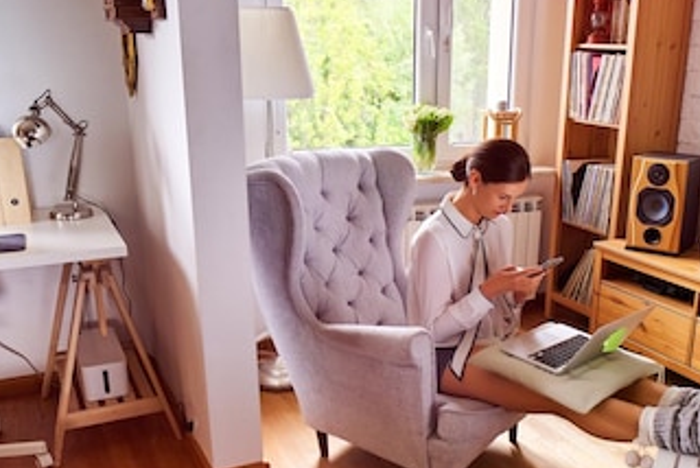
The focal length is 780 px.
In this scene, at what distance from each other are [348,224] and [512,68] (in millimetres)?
1673

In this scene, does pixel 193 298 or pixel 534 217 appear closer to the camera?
pixel 193 298

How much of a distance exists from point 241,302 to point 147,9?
32.4 inches

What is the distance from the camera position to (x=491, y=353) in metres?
2.00

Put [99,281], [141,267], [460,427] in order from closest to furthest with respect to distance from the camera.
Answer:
[460,427], [99,281], [141,267]

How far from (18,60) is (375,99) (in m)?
1.34

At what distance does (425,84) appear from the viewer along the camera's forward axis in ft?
11.3

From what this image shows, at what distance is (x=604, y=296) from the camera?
10.1ft

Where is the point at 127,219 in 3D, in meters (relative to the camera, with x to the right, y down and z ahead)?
(-0.81, -0.05, 3.01)

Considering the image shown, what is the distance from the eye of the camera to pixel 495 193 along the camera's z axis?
2032 mm

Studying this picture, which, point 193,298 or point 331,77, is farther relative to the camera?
point 331,77

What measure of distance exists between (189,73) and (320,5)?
1.36 m

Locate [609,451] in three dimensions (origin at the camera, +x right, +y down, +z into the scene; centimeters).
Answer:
(84, 70, 241)

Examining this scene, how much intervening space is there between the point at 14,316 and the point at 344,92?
152 cm

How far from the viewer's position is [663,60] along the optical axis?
10.2 feet

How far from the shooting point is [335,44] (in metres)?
3.28

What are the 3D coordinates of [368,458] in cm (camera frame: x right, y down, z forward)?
(6, 71, 242)

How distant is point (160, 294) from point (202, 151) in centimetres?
83

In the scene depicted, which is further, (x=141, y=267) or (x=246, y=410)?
(x=141, y=267)

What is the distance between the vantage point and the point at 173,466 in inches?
95.1

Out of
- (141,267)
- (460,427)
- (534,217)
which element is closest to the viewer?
(460,427)

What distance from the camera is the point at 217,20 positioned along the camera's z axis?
2003 millimetres

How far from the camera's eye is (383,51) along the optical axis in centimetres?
337
